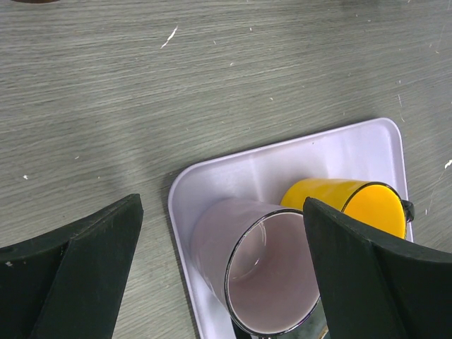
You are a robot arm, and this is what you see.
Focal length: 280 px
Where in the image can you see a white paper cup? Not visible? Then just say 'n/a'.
n/a
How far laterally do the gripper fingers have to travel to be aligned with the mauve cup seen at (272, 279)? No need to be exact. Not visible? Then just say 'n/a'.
Right 4 centimeters
